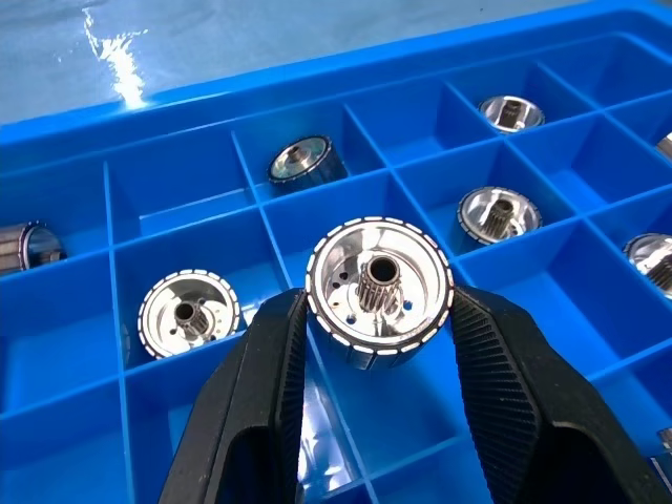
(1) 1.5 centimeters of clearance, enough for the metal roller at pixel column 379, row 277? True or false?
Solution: false
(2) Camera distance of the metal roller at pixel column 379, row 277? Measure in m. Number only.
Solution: 0.104
